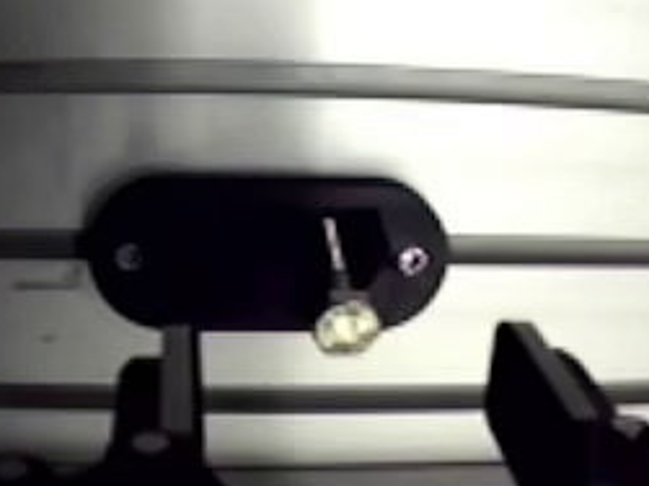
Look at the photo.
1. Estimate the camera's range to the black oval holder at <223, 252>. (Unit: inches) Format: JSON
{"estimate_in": 10.8}
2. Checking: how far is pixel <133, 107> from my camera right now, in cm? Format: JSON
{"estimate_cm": 27.3}
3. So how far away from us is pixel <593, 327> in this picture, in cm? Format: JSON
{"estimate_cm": 31.6}
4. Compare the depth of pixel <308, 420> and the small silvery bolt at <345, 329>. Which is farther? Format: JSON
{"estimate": "pixel <308, 420>"}
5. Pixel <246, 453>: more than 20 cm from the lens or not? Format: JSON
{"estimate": true}
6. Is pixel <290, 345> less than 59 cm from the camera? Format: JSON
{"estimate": true}
